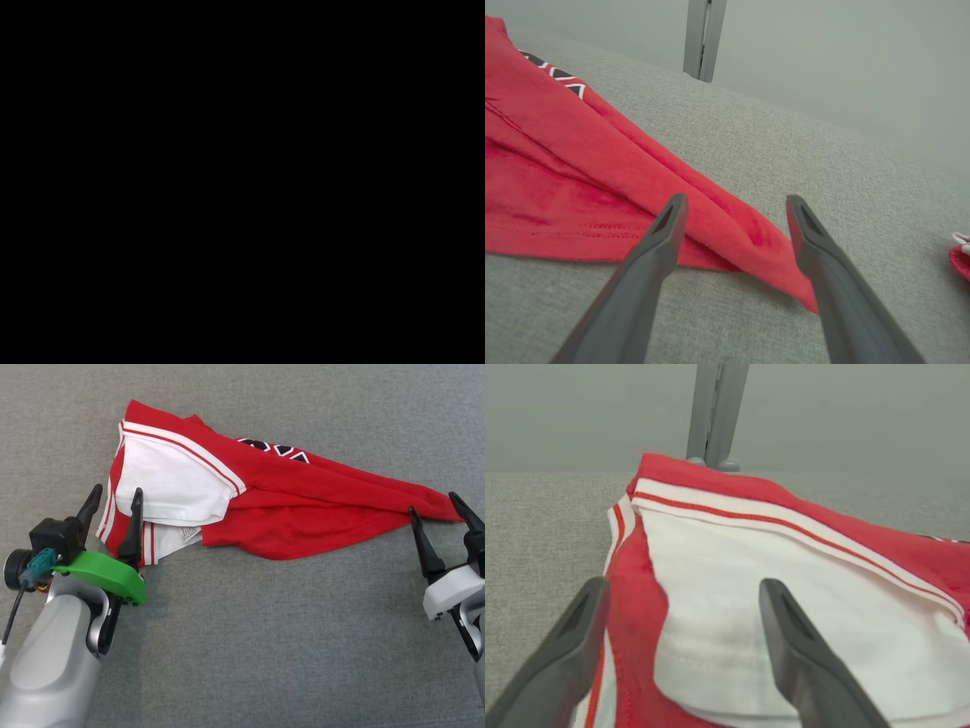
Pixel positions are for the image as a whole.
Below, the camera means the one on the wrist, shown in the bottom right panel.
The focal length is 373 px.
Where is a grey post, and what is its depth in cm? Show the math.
Position in the image: (719, 382)
Endpoints: (695, 381), (744, 388)
Apparent size = √((744 − 695)² + (388 − 381)²) = 49 px
True size ≈ 7.4 cm
Distance = focal length × true size ÷ apparent size = 373 × 7.4 ÷ 49 = 56.3 cm
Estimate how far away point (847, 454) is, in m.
0.657
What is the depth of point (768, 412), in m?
0.580
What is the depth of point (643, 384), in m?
0.510
